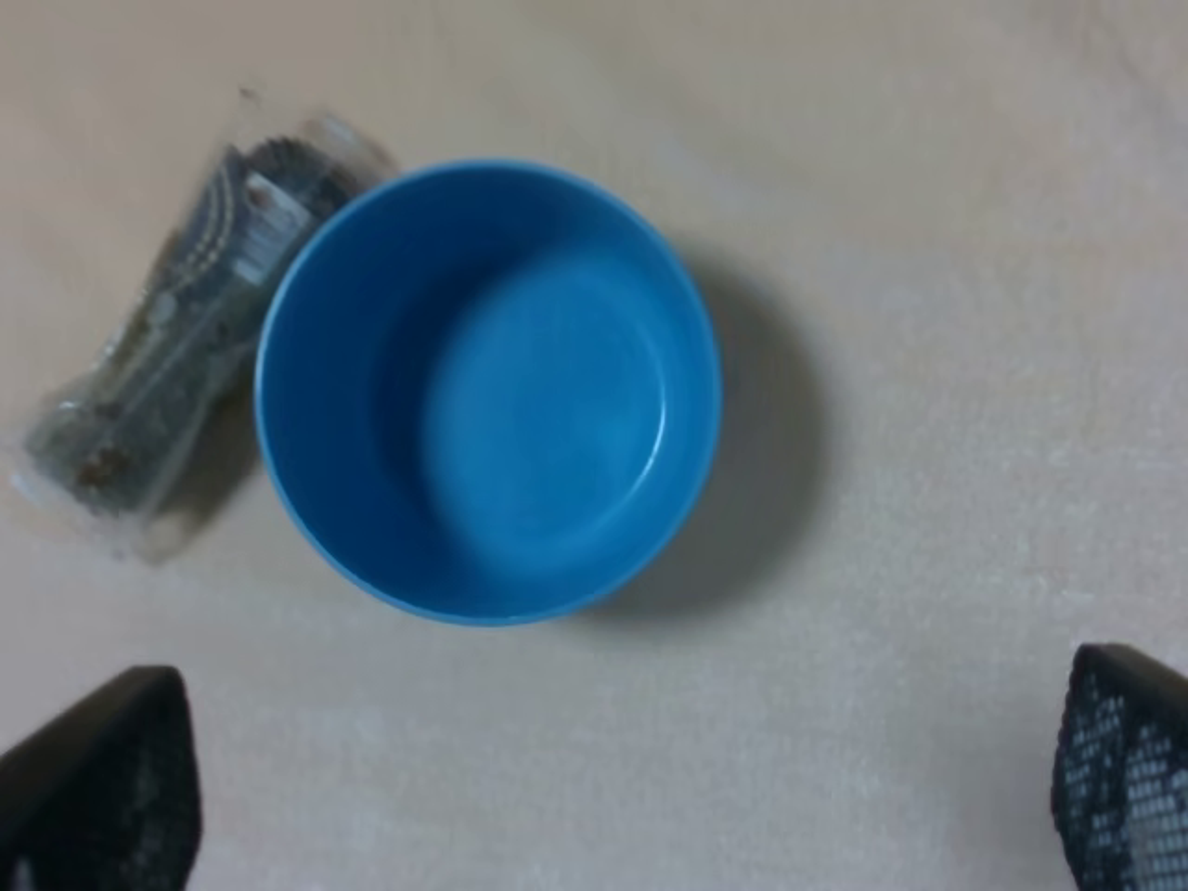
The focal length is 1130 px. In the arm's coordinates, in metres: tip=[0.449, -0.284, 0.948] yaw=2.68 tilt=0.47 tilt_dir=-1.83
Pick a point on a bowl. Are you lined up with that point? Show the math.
Bowl: pixel (487, 392)
Where the gripper would land: (653, 595)
Offset right in the image ≈ -0.048 m
Offset up in the image ≈ 0.059 m
Image right, in the arm's axes = (cos(yaw), sin(yaw)) = (cos(2.68), sin(2.68)) = (-0.895, 0.445)
Image up, in the arm's axes = (-sin(yaw), cos(yaw)) = (-0.445, -0.895)
Move = offset right * image right + offset up * image up = -0.048 * (-0.895, 0.445) + 0.059 * (-0.445, -0.895) = (0.017, -0.074) m
New position = tip + move = (0.449, -0.284) + (0.017, -0.074) = (0.466, -0.358) m
Length of the move = sqrt(0.017^2 + (-0.074)^2) = 0.076 m
Lined up (within 0.02 m)? 0.076 >= 0.02, so no
